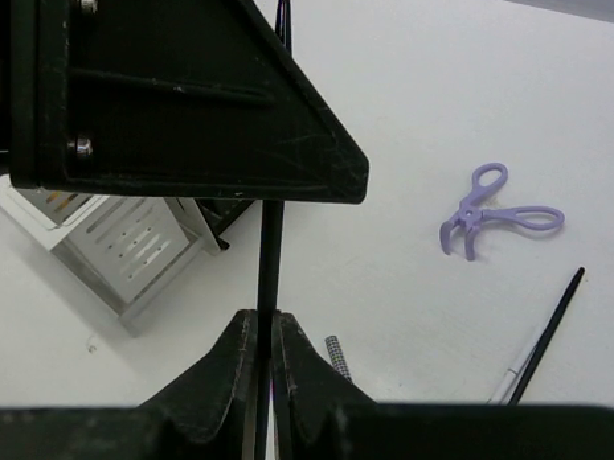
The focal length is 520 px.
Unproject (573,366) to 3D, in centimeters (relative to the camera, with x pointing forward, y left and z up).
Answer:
(34.8, -17.3, -8.9)

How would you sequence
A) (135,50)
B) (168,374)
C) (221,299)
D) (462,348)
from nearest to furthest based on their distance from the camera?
1. (135,50)
2. (462,348)
3. (168,374)
4. (221,299)

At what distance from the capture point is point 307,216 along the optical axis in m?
0.47

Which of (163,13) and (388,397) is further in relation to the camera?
(388,397)

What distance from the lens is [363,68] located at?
0.57 metres

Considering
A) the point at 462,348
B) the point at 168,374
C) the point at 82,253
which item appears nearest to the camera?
the point at 82,253

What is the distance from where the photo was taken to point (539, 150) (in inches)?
18.14

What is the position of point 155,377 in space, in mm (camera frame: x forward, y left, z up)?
(396, 119, -116)

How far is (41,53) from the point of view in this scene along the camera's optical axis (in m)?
0.10

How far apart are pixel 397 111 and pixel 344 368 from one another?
270mm

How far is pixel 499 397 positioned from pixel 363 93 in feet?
1.08

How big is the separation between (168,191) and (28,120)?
3.3 centimetres

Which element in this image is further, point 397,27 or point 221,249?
point 397,27

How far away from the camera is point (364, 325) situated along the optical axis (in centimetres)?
39.2

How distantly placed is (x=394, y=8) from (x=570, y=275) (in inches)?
15.28

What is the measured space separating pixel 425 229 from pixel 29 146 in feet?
1.21

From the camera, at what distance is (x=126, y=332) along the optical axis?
42.6 cm

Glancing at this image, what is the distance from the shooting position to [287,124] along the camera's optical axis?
12.9cm

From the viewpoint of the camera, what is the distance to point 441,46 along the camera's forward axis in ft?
1.86

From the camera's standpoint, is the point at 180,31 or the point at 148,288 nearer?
the point at 180,31

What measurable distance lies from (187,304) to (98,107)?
34.0cm

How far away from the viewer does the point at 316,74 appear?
0.58 meters

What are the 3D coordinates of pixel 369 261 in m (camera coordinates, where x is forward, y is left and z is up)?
(0.425, -0.050, -0.025)
